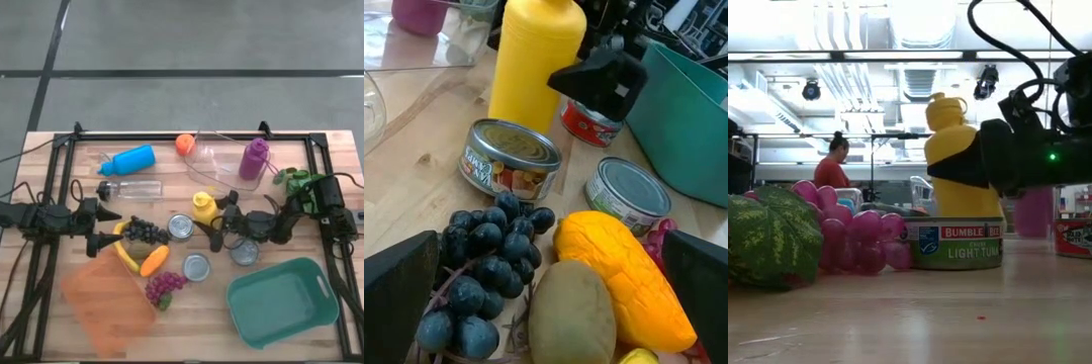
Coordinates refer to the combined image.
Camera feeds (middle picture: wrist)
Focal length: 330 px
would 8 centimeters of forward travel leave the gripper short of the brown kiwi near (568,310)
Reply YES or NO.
NO
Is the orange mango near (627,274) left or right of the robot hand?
right
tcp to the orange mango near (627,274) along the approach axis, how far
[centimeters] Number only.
8.2
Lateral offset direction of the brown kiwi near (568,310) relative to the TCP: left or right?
right
